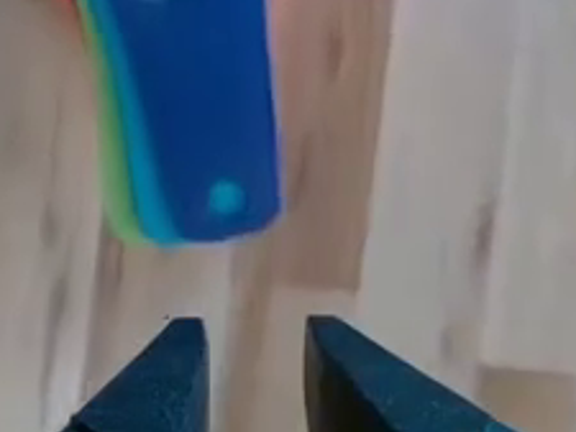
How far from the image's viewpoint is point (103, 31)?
0.664ft

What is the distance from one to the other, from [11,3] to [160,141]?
0.301 ft

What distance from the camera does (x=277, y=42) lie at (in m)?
0.277

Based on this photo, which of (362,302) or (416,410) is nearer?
(416,410)

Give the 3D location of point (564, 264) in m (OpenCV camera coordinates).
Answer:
(0.093, 0.017, 0.298)

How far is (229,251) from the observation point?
0.903 feet

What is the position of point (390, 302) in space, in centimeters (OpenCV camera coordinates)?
(3.3, 2.9, 28.6)

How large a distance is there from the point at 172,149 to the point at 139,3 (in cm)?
3.7

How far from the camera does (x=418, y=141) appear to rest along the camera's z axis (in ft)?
0.942

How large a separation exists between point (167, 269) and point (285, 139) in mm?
58

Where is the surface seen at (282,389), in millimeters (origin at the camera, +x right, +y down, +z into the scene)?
(-3, 58, 279)

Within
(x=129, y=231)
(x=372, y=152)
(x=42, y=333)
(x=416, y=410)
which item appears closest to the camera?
(x=416, y=410)

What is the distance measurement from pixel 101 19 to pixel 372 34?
0.365 feet

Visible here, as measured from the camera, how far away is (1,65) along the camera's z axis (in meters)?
0.260

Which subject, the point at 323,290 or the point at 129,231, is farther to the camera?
the point at 323,290

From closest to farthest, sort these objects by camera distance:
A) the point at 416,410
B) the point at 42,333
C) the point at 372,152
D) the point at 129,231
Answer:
the point at 416,410
the point at 129,231
the point at 42,333
the point at 372,152

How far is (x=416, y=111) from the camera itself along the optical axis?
28.7cm

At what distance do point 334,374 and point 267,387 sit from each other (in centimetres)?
19.2

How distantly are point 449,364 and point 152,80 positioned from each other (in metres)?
0.149

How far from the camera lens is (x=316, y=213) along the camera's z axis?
0.921 ft

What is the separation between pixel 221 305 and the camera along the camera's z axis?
0.275 m

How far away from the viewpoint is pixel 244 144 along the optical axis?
21.3 cm

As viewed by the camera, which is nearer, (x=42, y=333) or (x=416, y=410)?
(x=416, y=410)
